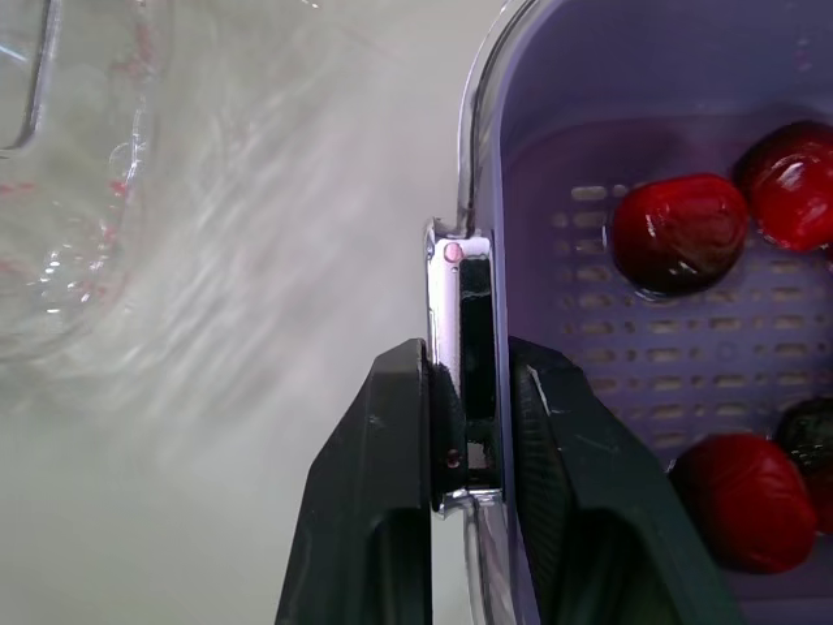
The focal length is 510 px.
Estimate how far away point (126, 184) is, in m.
0.164
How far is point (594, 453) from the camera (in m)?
0.063
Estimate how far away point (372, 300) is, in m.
0.160
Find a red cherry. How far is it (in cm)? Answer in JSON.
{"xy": [678, 235], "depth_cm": 12.3}
